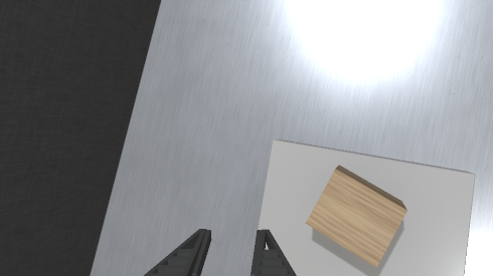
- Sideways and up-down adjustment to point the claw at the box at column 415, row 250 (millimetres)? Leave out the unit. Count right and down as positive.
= (107, 82)
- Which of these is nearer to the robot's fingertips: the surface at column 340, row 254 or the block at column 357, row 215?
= block at column 357, row 215
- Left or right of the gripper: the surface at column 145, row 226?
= left
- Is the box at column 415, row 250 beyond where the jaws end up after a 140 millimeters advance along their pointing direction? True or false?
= false
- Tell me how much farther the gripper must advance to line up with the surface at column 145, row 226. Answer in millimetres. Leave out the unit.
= 153
